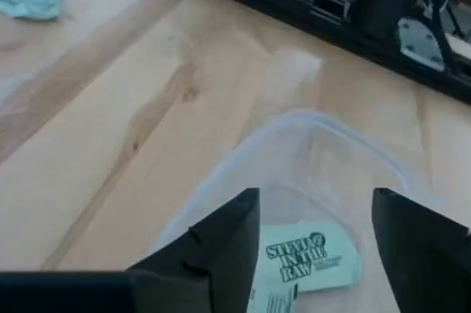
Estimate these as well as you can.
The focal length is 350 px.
[request] Vertically, in the tool's frame, how far is it from the tool tip's line to the Stevia packet at (306,256)? A rough figure will do. Reply in plain English.
[reply] Nudge it 2 in down.
[request] Tell me whether the jaws would still fall short of the Stevia packet at (306,256) once pushed 3 in along their axis. True or false?
[reply] false
